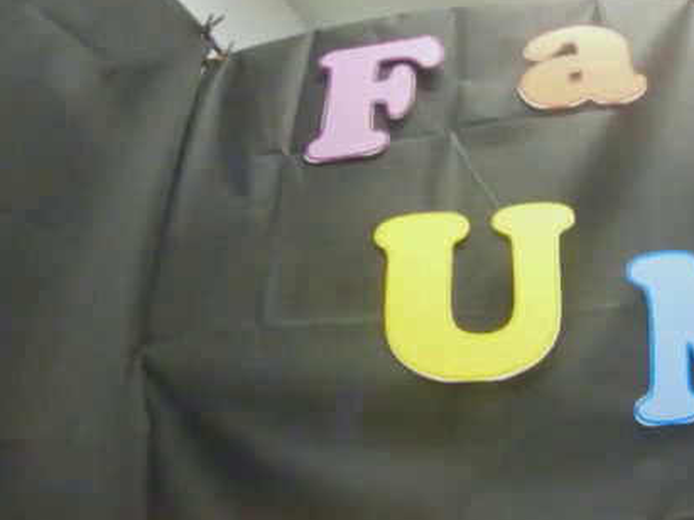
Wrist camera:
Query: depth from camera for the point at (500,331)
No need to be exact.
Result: Depth: 878mm.
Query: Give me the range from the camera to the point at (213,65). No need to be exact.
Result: About 1370mm.
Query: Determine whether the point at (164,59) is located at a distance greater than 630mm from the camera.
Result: yes
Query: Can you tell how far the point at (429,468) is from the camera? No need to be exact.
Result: 841mm or so.
